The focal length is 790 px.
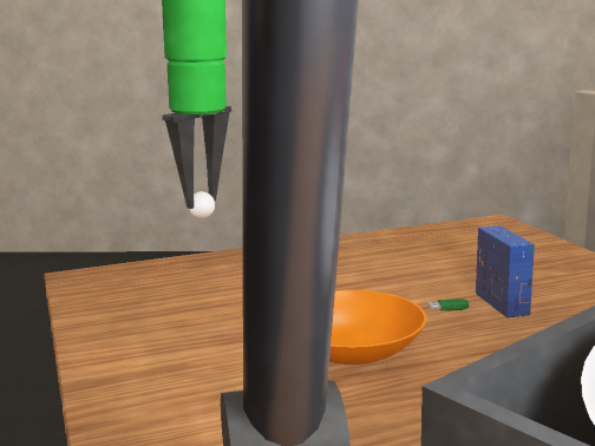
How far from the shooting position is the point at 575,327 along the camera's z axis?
542 mm

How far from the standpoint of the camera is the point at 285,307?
0.348 m

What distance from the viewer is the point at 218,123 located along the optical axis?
89.6 centimetres

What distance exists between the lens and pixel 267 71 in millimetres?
291

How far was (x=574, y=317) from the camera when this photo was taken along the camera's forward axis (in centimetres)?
55.8

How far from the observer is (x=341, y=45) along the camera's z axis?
0.289 metres

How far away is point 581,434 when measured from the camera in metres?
0.576

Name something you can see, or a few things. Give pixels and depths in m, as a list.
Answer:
- USB stick (449, 305): 0.887 m
- ball (202, 205): 0.897 m
- bowl (372, 326): 0.835 m
- box (504, 270): 0.862 m
